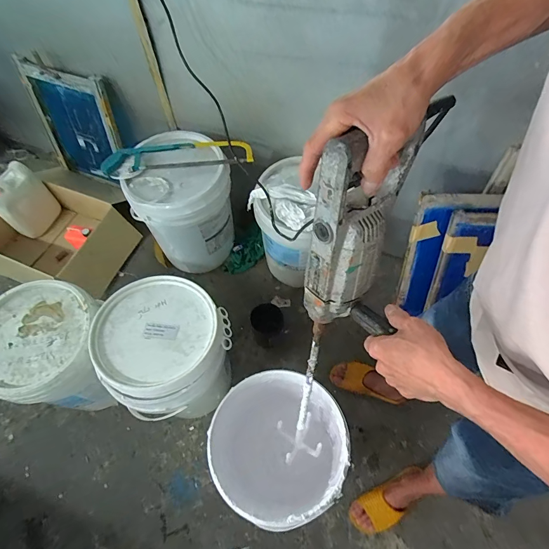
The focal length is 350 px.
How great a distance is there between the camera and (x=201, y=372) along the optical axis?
806 mm

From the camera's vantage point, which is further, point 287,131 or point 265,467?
point 287,131

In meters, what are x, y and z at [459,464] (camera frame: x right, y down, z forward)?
(0.314, 0.323, 0.589)

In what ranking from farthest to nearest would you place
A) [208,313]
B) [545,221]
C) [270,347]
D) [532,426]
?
[270,347]
[208,313]
[532,426]
[545,221]

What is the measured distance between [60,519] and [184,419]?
0.433 meters

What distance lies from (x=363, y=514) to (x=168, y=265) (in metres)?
1.091

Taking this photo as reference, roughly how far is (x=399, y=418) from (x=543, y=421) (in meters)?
0.881

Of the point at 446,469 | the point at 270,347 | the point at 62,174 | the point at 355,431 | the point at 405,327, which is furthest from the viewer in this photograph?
the point at 62,174

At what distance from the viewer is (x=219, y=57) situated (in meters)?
0.946

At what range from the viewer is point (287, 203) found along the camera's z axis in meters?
1.012

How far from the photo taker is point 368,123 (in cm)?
32.4

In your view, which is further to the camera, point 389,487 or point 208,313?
point 389,487

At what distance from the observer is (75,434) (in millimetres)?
1130

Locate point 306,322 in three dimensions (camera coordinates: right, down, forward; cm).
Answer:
(11.4, 17.6, 126.8)

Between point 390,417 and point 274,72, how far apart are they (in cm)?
108.6

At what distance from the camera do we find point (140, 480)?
3.474 ft

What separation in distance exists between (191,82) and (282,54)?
0.408m

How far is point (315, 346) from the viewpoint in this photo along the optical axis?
576 millimetres

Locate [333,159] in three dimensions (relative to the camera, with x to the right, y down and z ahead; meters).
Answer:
(0.056, -0.108, 0.337)

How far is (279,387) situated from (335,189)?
0.825 meters

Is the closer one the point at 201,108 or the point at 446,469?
the point at 446,469

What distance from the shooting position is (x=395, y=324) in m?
0.426

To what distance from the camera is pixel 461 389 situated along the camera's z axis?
32.1 cm
